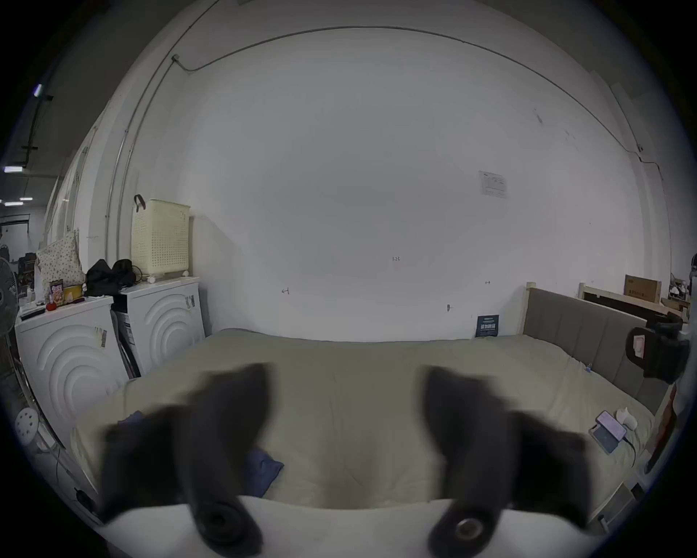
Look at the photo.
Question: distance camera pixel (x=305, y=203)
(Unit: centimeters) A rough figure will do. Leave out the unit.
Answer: 112

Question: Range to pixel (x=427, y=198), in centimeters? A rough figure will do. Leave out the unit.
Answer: 107

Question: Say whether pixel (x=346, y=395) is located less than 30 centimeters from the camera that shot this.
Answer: No

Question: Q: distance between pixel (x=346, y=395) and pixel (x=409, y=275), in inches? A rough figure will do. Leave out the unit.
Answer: 29

